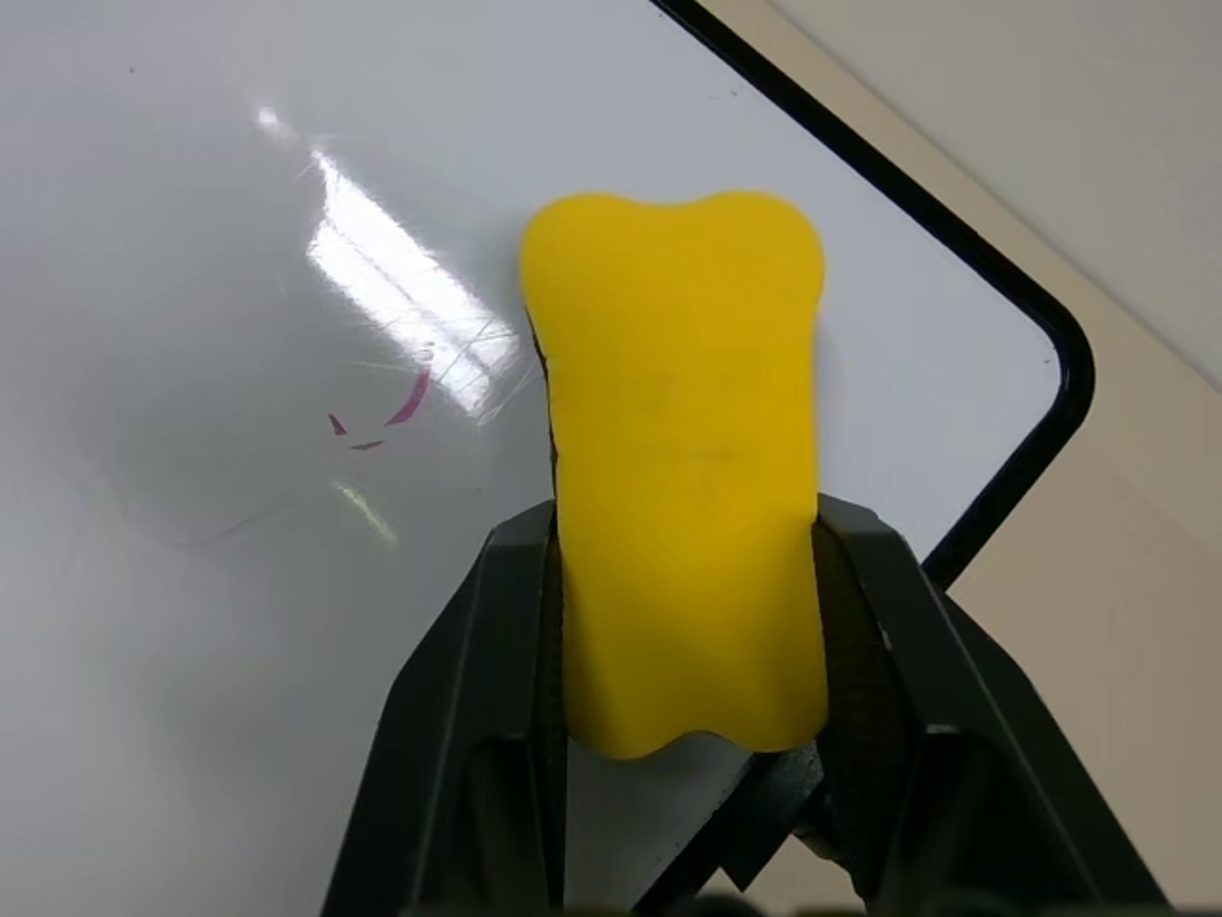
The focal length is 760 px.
Q: The eraser is how far from the camera? Report lengths in metres. Just the number.
A: 0.086
Q: Tell me if the eraser is wider than 0.01 m.
A: Yep
Q: Depth reading at the drawings? Report lengths in metres. Just the number.
A: 0.114
Q: How far are the eraser and the drawings from each other? Report lengths in metres. Just the number.
A: 0.050
Q: How long is the eraser at its longest point? Report lengths in metres. Just the number.
A: 0.065
